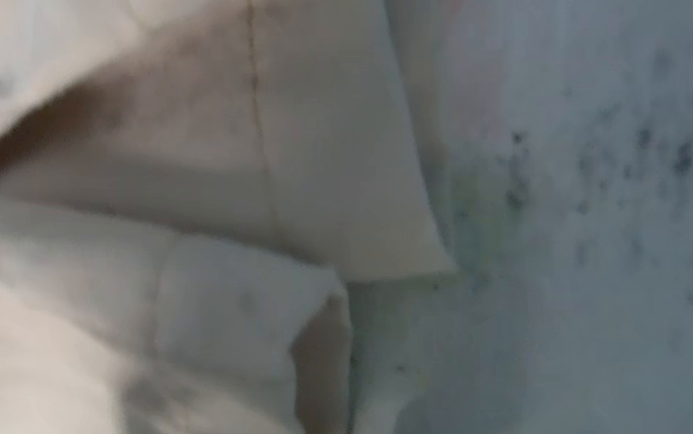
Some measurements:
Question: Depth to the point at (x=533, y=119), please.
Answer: Approx. 8.9 cm

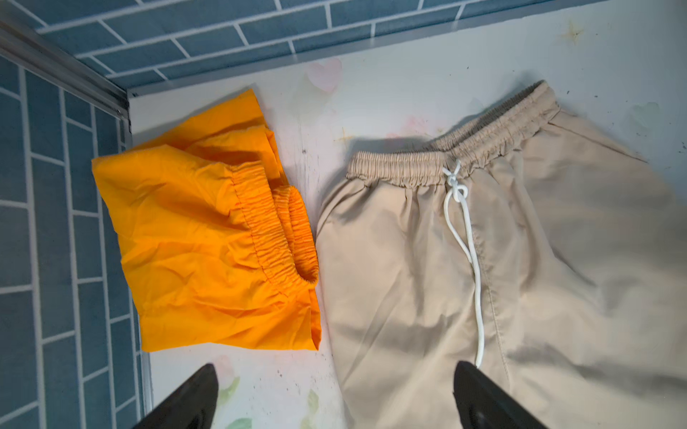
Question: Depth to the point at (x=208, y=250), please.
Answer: Approx. 30.9 cm

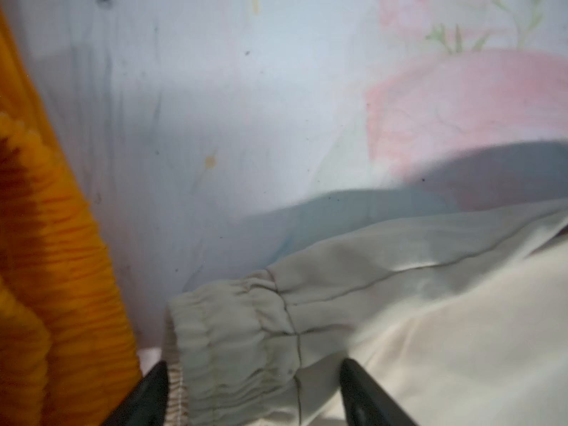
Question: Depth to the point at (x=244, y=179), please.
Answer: Approx. 10.6 cm

